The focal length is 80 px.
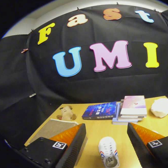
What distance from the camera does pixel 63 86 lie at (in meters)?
0.955

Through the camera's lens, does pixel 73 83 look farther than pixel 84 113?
Yes

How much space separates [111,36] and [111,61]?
0.960ft

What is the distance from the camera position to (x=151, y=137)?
0.191 ft

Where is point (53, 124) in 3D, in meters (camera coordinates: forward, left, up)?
(0.393, 0.186, -0.244)

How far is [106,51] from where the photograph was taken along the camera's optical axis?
68.6 cm

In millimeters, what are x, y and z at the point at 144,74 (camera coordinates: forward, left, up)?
(630, -554, 121)

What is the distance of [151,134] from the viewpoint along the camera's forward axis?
0.063 m

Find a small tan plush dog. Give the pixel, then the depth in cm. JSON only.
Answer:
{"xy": [66, 112], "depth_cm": 66.7}

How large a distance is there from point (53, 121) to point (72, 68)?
1.971 feet

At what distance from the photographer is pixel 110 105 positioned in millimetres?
586

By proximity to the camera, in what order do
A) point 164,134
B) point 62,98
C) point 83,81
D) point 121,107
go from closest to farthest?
point 164,134 < point 121,107 < point 83,81 < point 62,98

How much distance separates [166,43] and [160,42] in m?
0.094

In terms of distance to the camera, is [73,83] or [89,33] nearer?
[89,33]

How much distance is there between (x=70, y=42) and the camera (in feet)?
2.496

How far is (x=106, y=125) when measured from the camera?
0.474m

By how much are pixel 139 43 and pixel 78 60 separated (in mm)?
606

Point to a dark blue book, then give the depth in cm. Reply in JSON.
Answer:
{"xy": [99, 110], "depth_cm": 57.1}

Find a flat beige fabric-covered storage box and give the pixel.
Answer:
(53, 128)

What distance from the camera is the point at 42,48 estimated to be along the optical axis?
2.936ft
